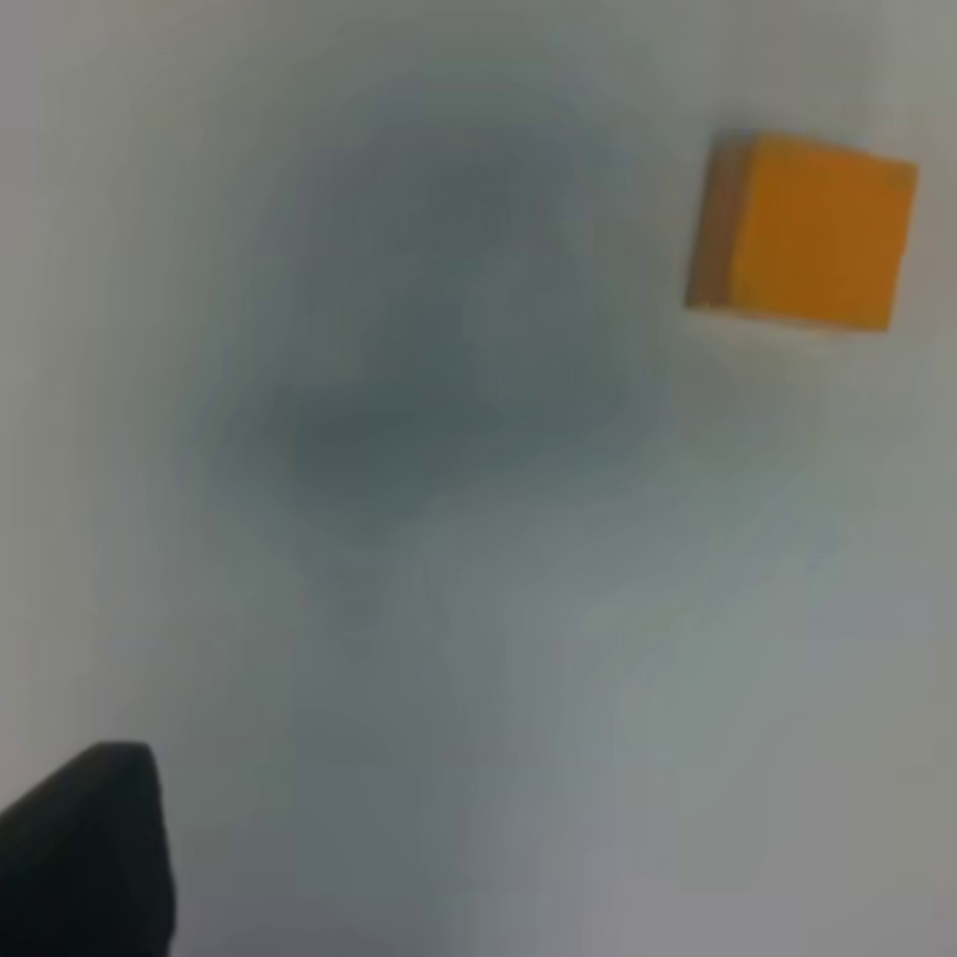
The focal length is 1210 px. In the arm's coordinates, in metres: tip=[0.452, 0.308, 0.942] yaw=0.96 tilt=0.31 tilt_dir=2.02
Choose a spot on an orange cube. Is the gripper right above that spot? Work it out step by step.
Orange cube: at (804, 228)
Where the gripper would land: (453, 504)
Offset right in the picture ≈ 0.082 m
Offset up in the picture ≈ 0.069 m
Picture right, in the arm's axes = (cos(yaw), sin(yaw)) = (cos(0.96), sin(0.96)) = (0.574, 0.819)
Picture up, in the arm's axes = (-sin(yaw), cos(yaw)) = (-0.819, 0.574)
Move = offset right × picture right + offset up × picture up = 0.082 × (0.574, 0.819) + 0.069 × (-0.819, 0.574) = (-0.009, 0.107) m
New position = tip + move = (0.452, 0.308) + (-0.009, 0.107) = (0.443, 0.415) m
Distance to move = √((-0.009)² + 0.107²) = 0.107 m
Lined up (within 0.02 m)? 0.107 ≥ 0.02, so no
